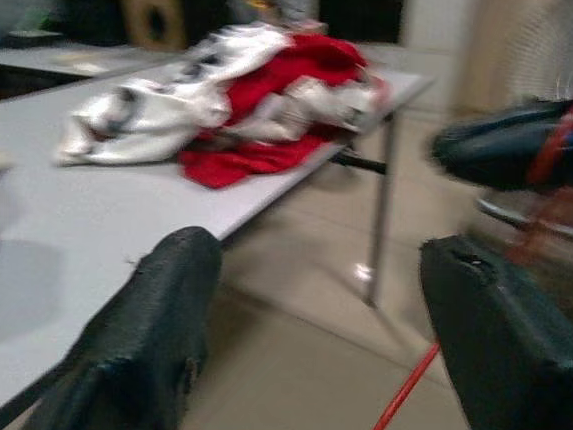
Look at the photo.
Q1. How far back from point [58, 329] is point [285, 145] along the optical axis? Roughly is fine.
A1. Approximately 10 inches

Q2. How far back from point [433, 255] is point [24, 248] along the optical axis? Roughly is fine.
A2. Approximately 11 inches

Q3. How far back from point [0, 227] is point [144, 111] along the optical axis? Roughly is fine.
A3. Approximately 4 inches

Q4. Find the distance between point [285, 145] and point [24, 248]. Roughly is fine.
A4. Approximately 13 inches

